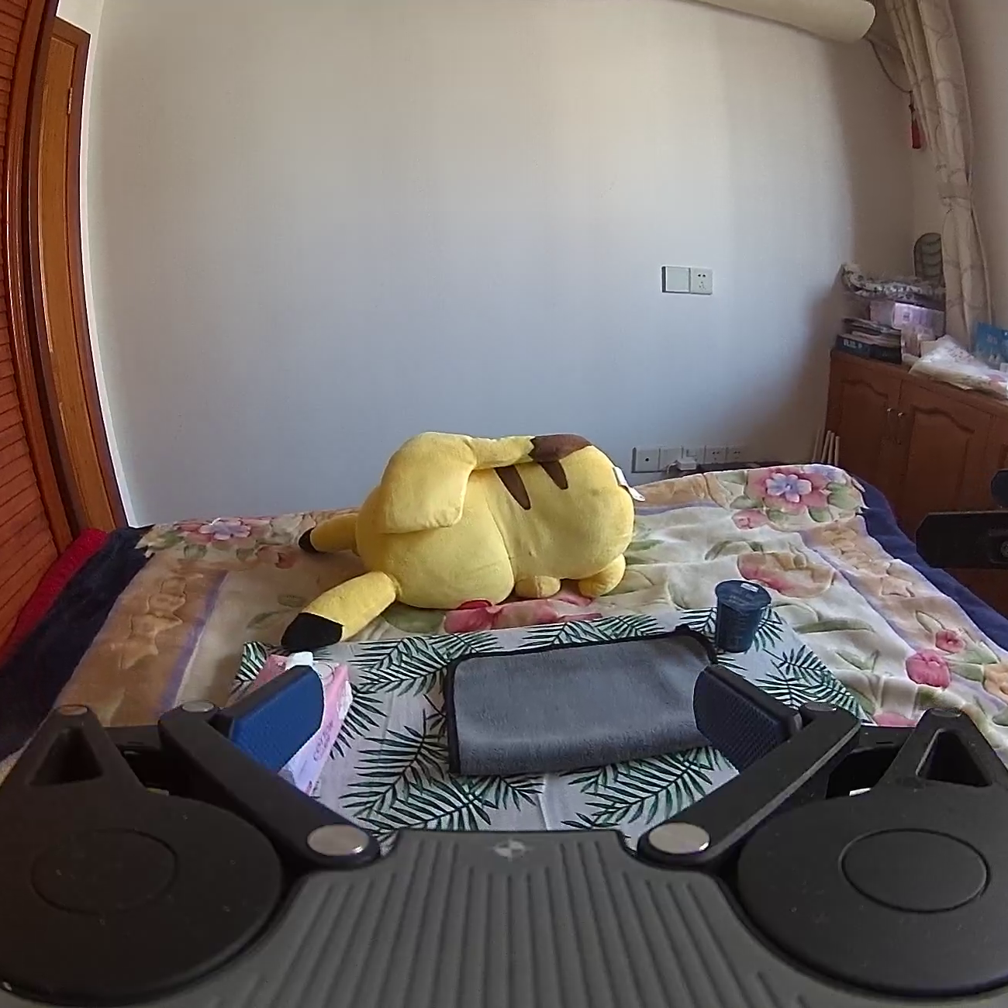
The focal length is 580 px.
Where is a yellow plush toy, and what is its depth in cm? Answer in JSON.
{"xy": [500, 532], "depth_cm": 72.8}
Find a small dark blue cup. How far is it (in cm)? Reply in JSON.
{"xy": [740, 617], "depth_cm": 58.6}
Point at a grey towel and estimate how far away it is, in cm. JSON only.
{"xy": [574, 702], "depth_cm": 53.1}
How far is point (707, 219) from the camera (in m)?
1.46
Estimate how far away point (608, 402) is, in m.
1.68
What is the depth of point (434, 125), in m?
1.28
